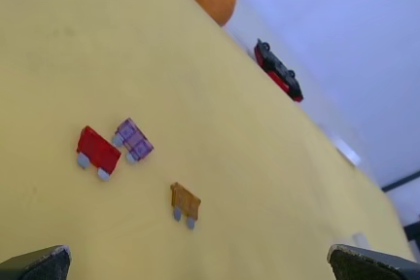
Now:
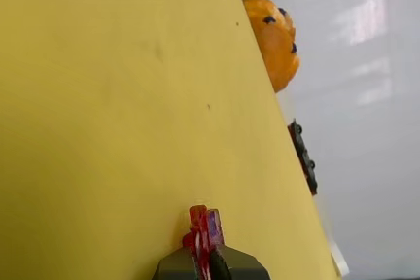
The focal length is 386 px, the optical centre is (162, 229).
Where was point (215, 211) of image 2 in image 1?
[128, 120]
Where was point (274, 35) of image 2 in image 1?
out of view
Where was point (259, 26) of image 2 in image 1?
out of view
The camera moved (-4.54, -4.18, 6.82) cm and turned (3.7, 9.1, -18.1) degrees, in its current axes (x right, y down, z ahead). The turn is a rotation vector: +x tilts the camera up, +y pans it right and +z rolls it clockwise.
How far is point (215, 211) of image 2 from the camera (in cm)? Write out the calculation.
Same point in image 1: (128, 120)
Lens distortion: small
With the camera's turn undone = (128, 120) rotated by (-3.7, -9.1, 18.1) degrees = (99, 129)
Shift in x = 99 - 215 = -116 px
Pixels from centre = 99 - 162 = -63 px
Depth = (focal length * move right - pixels from centre * move ahead) / shift = (386 * (-4.54) - (-63) * 6.82) / (-116) = (-1752.44 - (-429.66)) / (-116) = -1322.78 / (-116) = 11.4 cm
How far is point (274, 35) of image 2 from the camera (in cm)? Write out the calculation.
Same point in image 1: out of view, so can't triangulate
Depth by eye ≈ 35.8 cm
